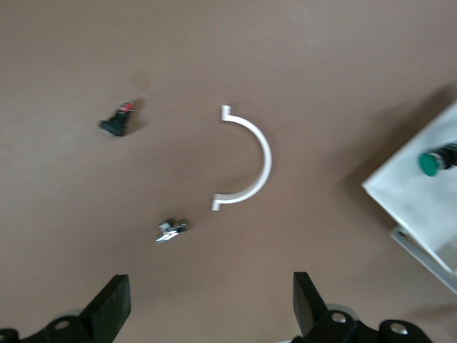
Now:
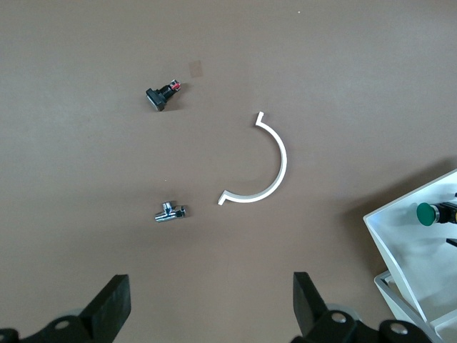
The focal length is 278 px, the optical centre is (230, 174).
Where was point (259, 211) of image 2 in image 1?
[257, 203]
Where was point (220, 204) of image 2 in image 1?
[215, 209]
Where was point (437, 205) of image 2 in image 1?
[439, 151]
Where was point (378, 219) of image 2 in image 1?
[378, 182]
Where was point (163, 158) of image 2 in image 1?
[143, 181]
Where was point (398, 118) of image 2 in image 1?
[377, 62]
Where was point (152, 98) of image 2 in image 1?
[107, 129]
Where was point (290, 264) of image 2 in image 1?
[301, 246]
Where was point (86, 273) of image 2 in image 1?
hidden
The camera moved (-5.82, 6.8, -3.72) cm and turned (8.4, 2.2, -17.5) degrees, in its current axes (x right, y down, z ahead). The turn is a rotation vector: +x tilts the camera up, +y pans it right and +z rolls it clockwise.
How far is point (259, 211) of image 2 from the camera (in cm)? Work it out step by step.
Match in image 1: (257, 203)
Lens distortion: small
With the camera's turn undone = (257, 203) rotated by (-8.4, -2.2, 17.5) degrees = (231, 250)
Shift in y = 250 - 211 = 39 px
Pixels from centre = 250 - 174 = 76 px
Depth = (focal length × move down - pixels from centre × move ahead) / shift = (278 × 6.8 - 76 × (-3.72)) / 39 = (1890.4 - (-282.72)) / 39 = 2173.12 / 39 = 55.7 cm
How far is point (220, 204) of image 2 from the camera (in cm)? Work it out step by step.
Match in image 1: (215, 209)
Lens distortion: small
With the camera's turn undone = (215, 209) rotated by (-8.4, -2.2, 17.5) degrees = (187, 243)
Shift in y = 243 - 204 = 39 px
Pixels from centre = 243 - 174 = 69 px
Depth = (focal length × move down - pixels from centre × move ahead) / shift = (278 × 6.8 - 69 × (-3.72)) / 39 = (1890.4 - (-256.68)) / 39 = 2147.08 / 39 = 55.1 cm
